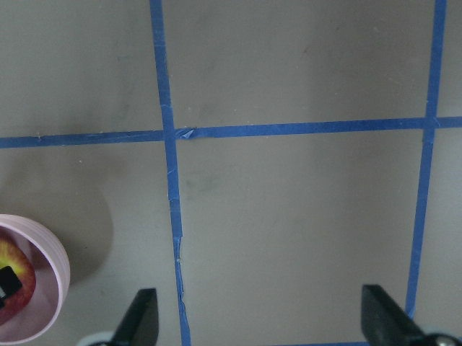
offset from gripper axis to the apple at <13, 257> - 19.6 cm left, then 2.5 cm down.
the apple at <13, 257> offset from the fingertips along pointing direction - 11.4 cm.
